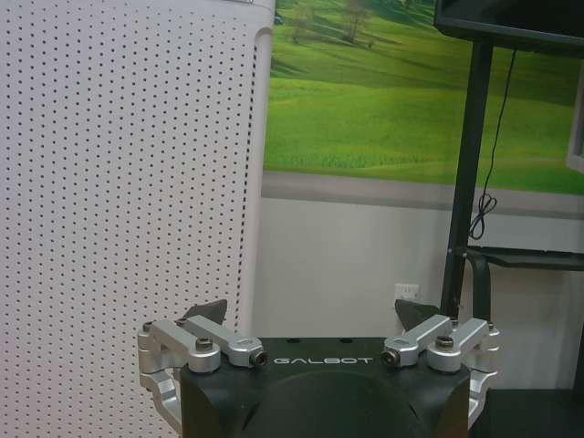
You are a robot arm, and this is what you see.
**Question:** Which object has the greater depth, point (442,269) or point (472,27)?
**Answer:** point (442,269)

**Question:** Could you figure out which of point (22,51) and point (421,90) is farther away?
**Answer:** point (421,90)

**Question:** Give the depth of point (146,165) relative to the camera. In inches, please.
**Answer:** 23.1

